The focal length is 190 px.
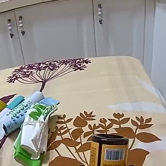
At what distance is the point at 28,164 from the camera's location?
6.54 inches

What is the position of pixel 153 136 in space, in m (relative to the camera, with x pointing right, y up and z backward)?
(0.073, -0.055, -0.186)

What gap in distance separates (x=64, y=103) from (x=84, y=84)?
54 millimetres

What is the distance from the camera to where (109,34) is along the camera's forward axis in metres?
1.09

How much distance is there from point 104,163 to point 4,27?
3.664ft

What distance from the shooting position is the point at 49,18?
103.5 cm

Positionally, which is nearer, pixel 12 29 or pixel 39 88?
pixel 39 88

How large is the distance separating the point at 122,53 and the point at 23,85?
905mm

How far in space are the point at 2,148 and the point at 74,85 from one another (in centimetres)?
15.1

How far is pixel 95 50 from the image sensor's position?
3.731 feet

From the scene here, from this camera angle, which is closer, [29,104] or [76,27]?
[29,104]

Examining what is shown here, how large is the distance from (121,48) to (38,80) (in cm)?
87.0

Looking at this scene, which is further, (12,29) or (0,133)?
(12,29)

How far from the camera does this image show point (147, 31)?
3.532ft

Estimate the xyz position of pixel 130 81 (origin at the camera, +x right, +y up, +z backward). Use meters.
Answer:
(0.074, 0.003, -0.294)

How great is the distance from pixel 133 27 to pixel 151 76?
35.7 centimetres

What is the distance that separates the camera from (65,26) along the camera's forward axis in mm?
1060

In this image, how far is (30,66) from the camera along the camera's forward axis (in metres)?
0.41

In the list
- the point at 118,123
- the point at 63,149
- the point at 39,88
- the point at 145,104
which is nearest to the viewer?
the point at 63,149

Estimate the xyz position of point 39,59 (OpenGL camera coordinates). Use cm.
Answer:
(-26.5, 14.7, -114.7)

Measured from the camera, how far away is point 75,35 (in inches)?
42.86

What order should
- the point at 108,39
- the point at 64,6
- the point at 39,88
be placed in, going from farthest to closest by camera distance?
the point at 108,39
the point at 64,6
the point at 39,88

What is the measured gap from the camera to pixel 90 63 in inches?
14.86
